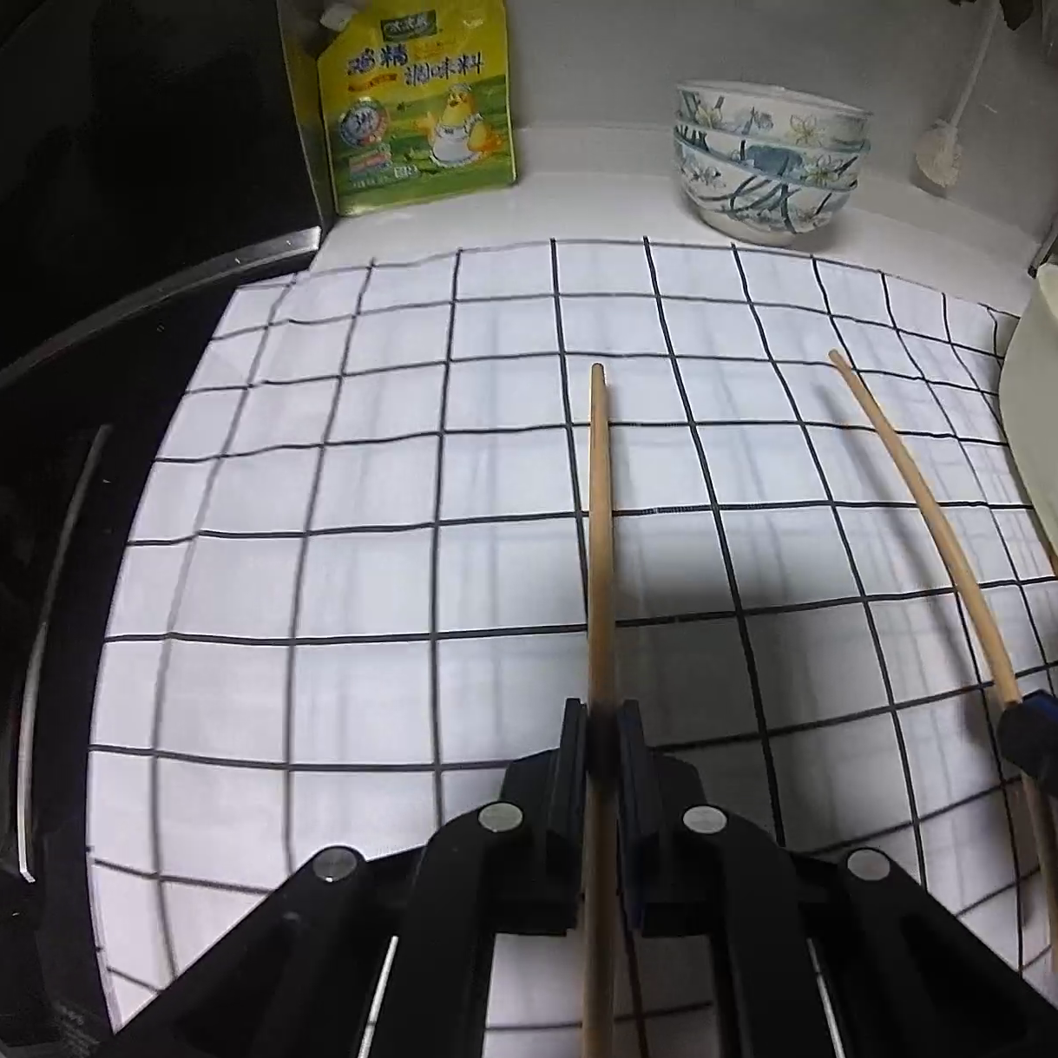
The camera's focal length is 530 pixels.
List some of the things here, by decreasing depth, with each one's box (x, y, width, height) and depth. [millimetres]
1. floral ceramic bowl: [674, 131, 178, 115]; 235 mm
2. floral ceramic bowl: [674, 120, 196, 68]; 202 mm

